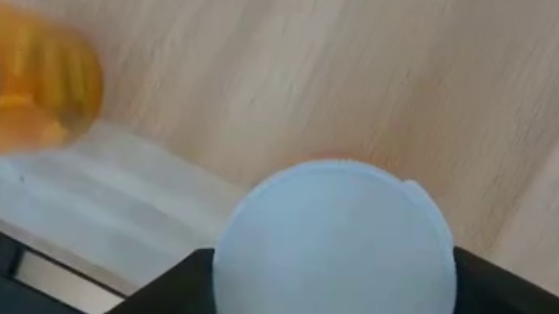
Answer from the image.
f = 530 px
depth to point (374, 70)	151mm
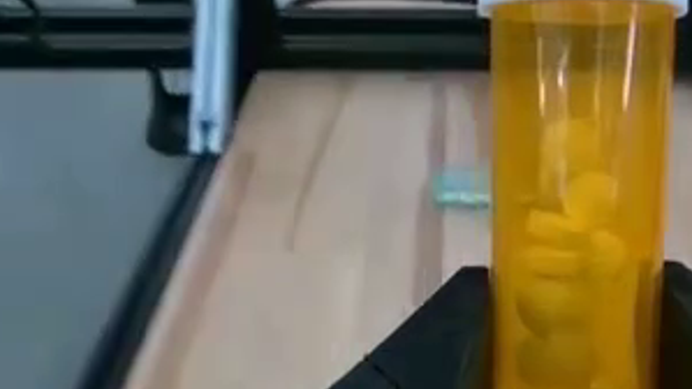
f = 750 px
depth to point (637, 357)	87mm
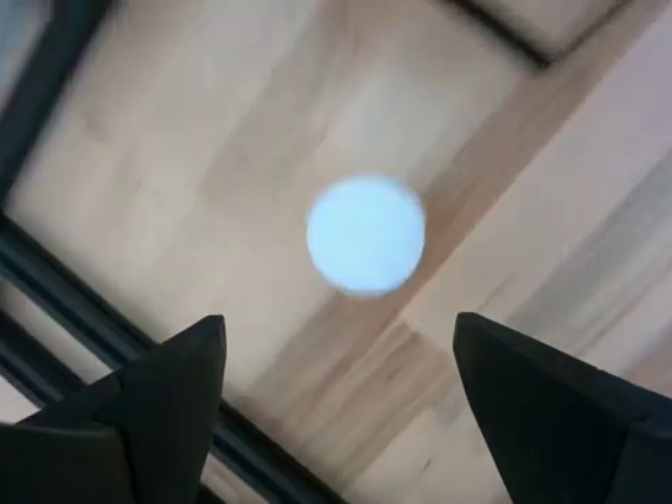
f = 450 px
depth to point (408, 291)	242mm
